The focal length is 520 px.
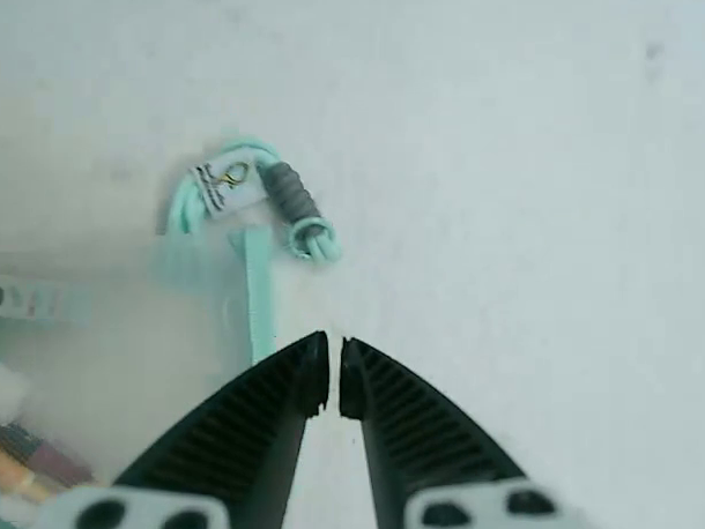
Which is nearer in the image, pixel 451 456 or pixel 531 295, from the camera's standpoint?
pixel 451 456

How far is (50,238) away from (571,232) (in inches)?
10.19

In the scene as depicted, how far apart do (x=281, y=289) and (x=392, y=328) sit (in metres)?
0.058

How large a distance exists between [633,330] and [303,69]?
222mm

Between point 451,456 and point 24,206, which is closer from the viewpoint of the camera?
point 451,456

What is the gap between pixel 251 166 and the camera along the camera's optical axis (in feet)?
0.855

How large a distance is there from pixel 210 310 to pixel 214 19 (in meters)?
0.151

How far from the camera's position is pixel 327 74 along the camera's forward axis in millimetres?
276

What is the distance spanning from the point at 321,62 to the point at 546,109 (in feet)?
0.418

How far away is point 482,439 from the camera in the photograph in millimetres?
92

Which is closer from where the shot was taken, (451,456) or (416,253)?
(451,456)

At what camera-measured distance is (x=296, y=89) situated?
272mm

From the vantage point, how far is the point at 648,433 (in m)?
0.265

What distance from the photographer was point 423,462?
8.7 centimetres

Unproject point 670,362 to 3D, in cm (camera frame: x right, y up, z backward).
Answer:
(16.9, -5.2, -27.4)

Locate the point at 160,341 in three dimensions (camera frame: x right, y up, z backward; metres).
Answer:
(-0.088, -0.035, -0.240)

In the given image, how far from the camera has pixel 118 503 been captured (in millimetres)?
74

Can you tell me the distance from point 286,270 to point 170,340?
61 mm

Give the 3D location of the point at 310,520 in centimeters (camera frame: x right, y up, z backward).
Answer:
(-1.9, -11.6, -23.7)

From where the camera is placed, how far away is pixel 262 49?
27.3 cm

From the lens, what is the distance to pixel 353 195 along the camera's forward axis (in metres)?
0.266
